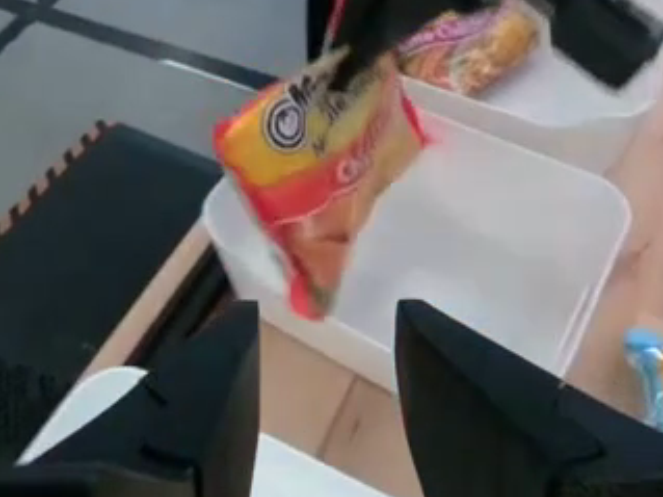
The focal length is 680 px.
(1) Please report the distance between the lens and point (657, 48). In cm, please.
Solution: 23.3 centimeters.
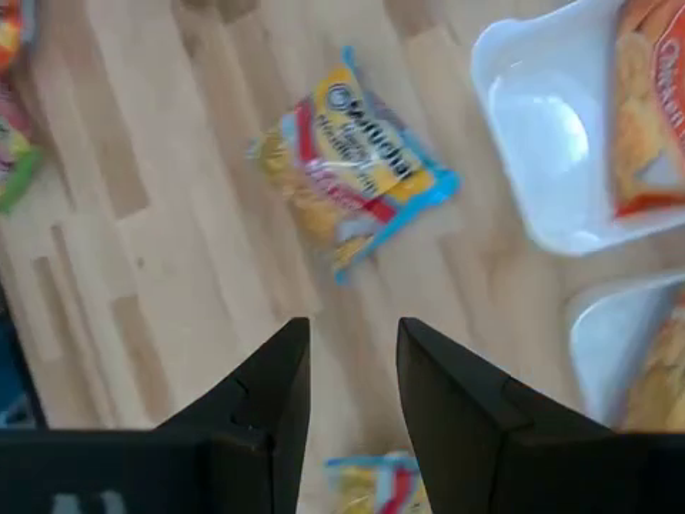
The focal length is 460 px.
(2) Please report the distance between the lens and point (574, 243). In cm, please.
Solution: 26.9 centimeters.
